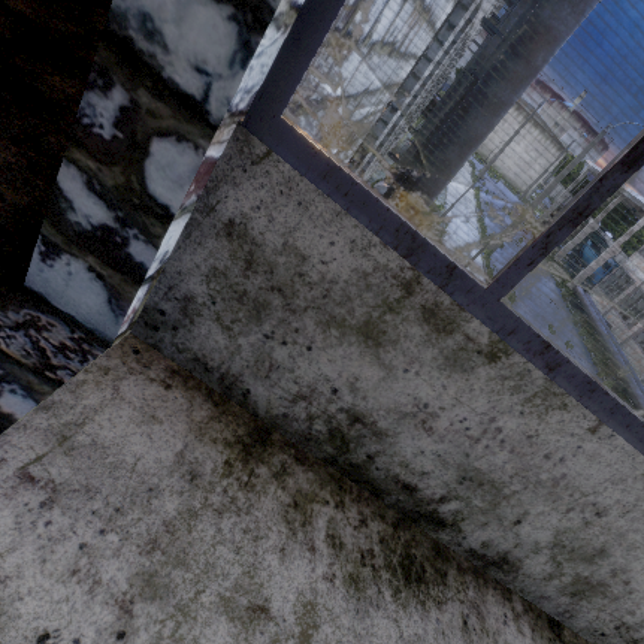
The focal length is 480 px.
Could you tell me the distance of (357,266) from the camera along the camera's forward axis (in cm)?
138

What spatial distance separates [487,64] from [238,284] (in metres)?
10.7

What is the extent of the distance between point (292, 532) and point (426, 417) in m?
0.57

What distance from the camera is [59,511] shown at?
3.71 ft

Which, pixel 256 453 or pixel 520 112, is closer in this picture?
pixel 256 453

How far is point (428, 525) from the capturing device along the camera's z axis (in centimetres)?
176

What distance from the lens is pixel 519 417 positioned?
1460 mm

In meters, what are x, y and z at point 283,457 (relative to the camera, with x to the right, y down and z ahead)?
(-0.13, 0.48, 1.64)

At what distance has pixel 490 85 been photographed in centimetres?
679

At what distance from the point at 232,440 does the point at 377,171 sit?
2685 cm

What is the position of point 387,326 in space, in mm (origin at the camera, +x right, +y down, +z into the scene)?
(201, 21, 1437)

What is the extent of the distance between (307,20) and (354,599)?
1.54 m

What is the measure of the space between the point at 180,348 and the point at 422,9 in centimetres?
252

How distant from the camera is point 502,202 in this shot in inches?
2059

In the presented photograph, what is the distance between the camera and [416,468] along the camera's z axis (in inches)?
64.9

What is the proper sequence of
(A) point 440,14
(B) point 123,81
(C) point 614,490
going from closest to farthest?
(B) point 123,81, (C) point 614,490, (A) point 440,14

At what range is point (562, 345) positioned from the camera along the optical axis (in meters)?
25.0

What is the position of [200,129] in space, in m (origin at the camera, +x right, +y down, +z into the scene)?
(-0.28, -0.44, 1.21)

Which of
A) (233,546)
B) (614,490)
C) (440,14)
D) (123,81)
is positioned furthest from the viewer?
(440,14)

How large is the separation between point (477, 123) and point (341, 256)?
652cm

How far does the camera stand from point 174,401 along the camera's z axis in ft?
5.13

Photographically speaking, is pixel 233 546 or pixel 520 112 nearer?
pixel 233 546

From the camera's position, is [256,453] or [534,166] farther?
[534,166]
